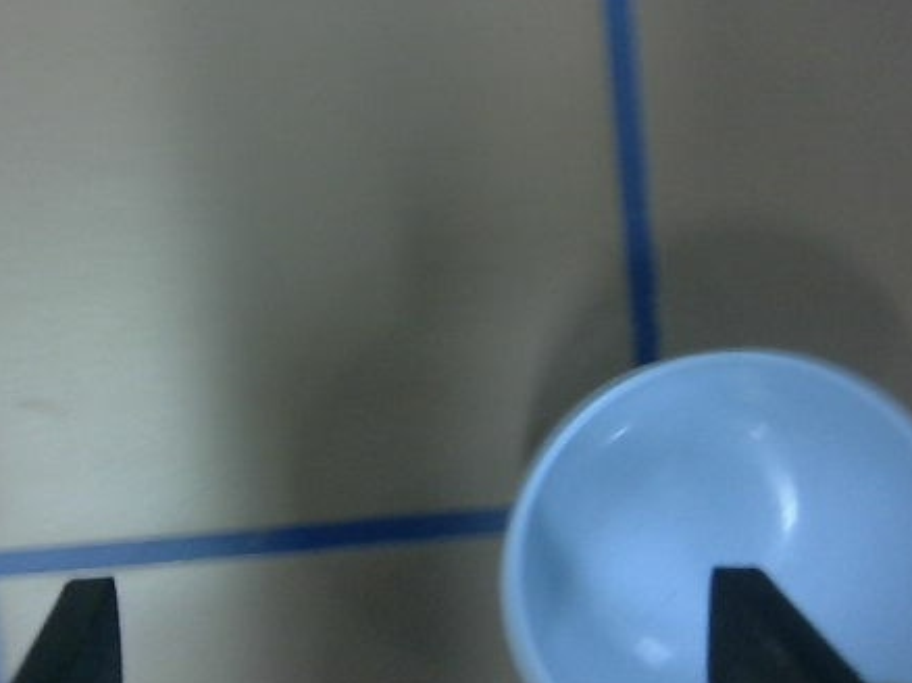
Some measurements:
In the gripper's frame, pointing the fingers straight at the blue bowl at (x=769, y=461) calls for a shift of 13.0 centimetres to the right and 3.0 centimetres down.
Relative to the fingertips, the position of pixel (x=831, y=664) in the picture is lower.
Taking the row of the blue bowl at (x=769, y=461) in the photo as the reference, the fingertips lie below it.
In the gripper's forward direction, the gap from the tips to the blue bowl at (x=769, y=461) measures 15.5 centimetres.
